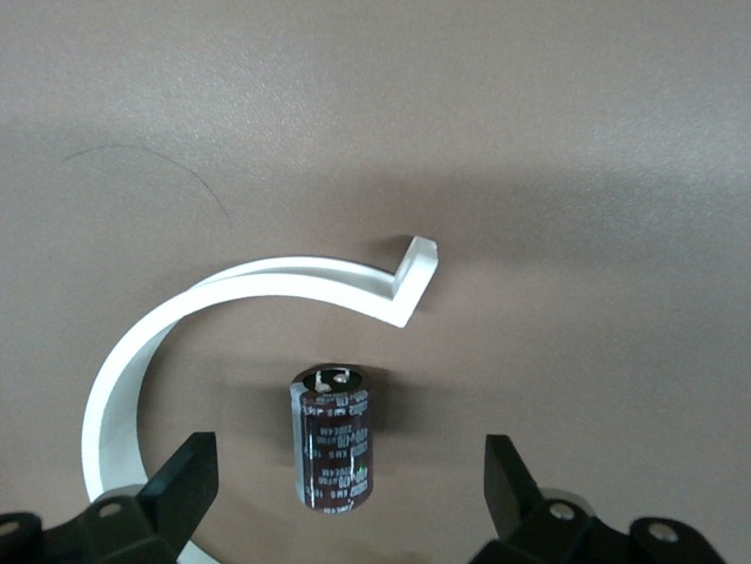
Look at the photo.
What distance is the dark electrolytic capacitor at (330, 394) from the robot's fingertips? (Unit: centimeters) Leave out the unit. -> 2.8
